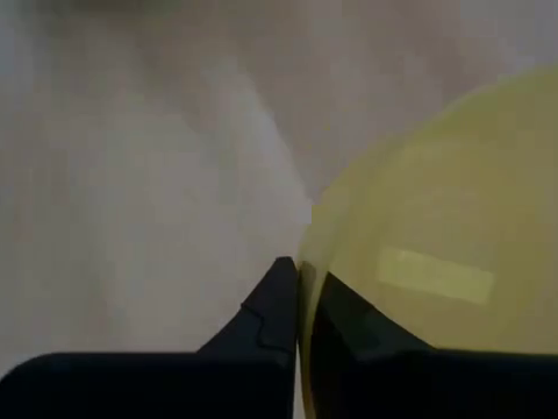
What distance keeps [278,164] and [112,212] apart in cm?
10.4

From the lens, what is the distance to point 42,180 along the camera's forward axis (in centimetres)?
23.2

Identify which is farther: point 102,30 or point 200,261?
point 102,30

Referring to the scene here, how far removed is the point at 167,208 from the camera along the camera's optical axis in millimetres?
216

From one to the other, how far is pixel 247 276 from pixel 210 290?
22 millimetres

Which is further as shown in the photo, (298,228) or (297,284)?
(298,228)

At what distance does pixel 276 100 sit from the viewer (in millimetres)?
215

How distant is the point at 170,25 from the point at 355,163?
0.476ft

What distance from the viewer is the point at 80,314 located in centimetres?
21.5

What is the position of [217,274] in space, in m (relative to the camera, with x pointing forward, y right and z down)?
(0.206, -0.034, 0.035)

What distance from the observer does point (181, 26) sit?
23.1 centimetres

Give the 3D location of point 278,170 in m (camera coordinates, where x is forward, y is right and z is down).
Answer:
(0.209, -0.001, -0.022)

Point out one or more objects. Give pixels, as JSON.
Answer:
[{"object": "pale yellow bowl", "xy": [465, 246]}]

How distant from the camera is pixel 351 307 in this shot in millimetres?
74

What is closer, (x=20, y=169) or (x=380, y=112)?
(x=380, y=112)

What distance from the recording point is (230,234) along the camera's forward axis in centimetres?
20.8

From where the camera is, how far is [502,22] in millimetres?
203

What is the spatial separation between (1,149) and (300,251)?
0.21 m
